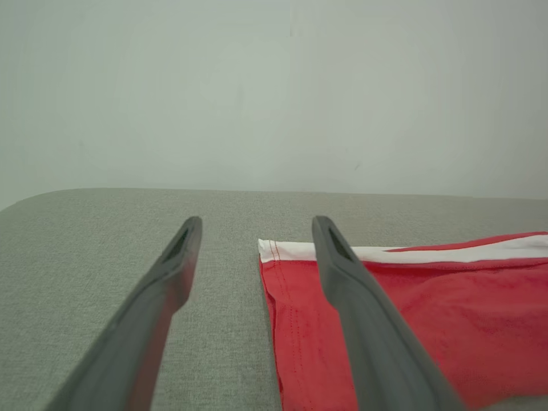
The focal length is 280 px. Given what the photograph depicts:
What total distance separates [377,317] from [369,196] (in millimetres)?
414

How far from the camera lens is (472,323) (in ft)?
0.692

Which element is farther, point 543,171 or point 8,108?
point 543,171

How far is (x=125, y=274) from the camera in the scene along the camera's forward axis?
0.831 ft

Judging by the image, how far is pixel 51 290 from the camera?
0.230 meters

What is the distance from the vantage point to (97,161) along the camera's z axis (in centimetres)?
54.4

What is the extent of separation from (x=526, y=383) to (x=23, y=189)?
2.652ft

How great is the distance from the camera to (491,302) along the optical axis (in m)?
0.228

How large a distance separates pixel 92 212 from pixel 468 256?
432mm

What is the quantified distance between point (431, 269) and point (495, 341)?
0.072 meters

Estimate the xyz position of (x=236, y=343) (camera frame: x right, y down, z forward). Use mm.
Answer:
(-28, 102, 206)

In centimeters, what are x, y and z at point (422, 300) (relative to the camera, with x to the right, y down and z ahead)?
(12.0, 7.7, 23.6)

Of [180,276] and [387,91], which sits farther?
[387,91]

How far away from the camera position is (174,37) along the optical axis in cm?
46.4

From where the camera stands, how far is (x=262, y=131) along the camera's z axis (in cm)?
55.5

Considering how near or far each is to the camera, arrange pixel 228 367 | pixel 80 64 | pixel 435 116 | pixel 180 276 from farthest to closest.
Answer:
pixel 435 116 → pixel 80 64 → pixel 228 367 → pixel 180 276

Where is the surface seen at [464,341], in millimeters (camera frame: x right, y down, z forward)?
(131, 94, 200)

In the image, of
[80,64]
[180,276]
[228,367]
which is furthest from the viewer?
[80,64]

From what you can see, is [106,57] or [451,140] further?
[451,140]

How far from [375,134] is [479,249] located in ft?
1.176

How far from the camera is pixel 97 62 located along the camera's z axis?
46.5cm

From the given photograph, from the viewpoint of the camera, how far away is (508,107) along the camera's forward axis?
23.31 inches

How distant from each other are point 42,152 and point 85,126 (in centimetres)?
11.5
